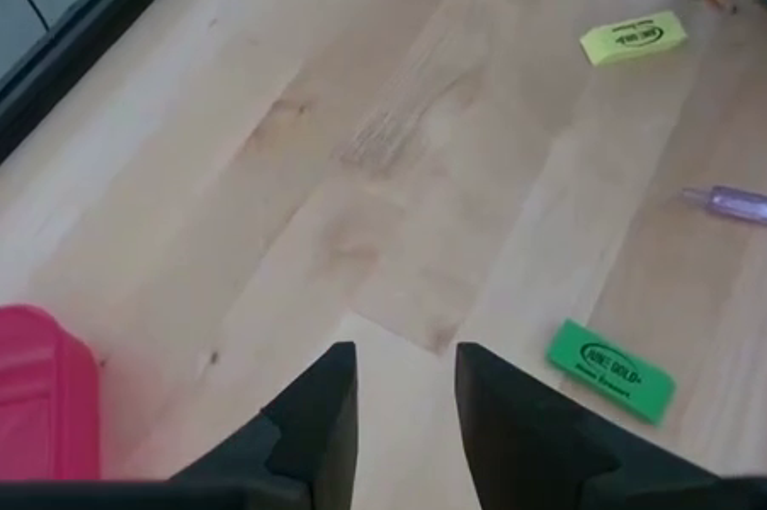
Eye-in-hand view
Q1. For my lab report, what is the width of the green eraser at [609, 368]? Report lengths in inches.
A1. 0.8 inches

